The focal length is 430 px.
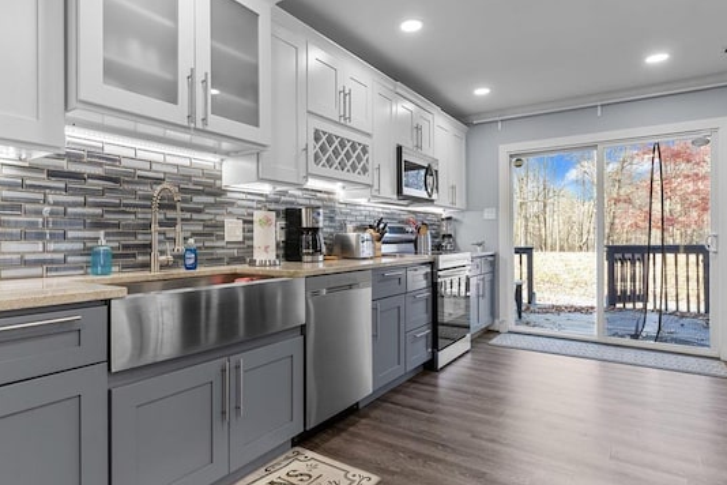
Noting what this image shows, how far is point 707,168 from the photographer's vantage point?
4.16m

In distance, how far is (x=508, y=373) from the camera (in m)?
3.45

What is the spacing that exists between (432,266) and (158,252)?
211cm

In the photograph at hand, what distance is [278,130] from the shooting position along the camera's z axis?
98.6 inches

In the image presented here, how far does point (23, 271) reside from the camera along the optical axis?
5.56 feet

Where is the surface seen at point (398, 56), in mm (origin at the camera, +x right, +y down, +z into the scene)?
(272, -1486, 3490)

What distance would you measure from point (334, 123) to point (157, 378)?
2039 mm

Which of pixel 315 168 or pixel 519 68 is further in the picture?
pixel 519 68

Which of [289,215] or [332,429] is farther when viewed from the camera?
[289,215]

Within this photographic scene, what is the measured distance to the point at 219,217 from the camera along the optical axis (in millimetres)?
2544

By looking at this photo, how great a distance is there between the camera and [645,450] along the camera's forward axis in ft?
7.23

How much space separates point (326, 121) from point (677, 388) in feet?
10.2

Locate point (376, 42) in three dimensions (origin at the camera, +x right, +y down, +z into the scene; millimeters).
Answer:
(91, -1484, 3242)

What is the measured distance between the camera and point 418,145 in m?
4.10

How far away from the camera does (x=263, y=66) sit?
2.27 meters

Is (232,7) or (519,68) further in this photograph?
(519,68)

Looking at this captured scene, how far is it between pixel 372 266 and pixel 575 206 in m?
3.21

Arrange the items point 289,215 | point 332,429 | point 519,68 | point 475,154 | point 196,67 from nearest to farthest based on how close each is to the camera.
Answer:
point 196,67
point 332,429
point 289,215
point 519,68
point 475,154

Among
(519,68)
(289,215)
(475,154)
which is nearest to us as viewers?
(289,215)

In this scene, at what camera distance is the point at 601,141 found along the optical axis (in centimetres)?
451

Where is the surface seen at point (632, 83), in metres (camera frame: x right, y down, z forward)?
(2.52, -1.48, 4.17)

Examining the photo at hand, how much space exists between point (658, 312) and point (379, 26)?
3903mm

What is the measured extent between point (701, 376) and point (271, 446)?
339cm
